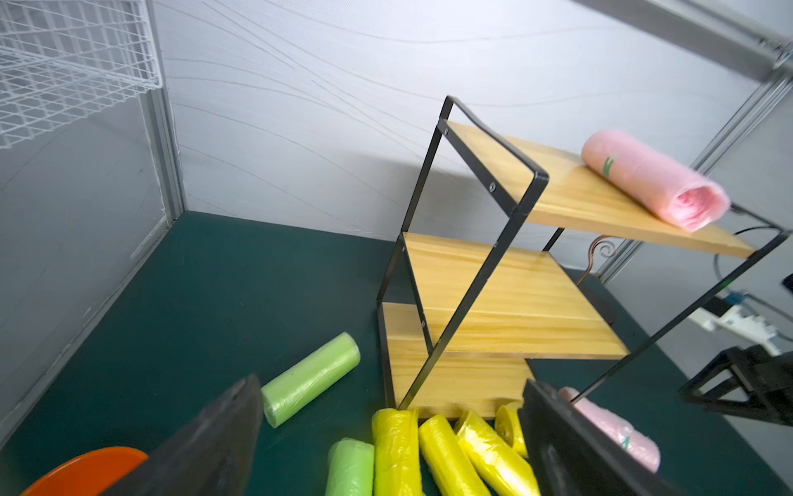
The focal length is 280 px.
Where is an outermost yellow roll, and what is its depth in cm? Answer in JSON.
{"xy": [395, 424], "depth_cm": 34.7}
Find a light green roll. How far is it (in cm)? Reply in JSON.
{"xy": [287, 393], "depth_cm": 34.8}
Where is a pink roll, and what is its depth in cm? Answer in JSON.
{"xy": [687, 200], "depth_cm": 25.1}
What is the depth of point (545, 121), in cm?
59.9
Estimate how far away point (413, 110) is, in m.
0.566
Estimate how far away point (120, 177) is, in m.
0.455
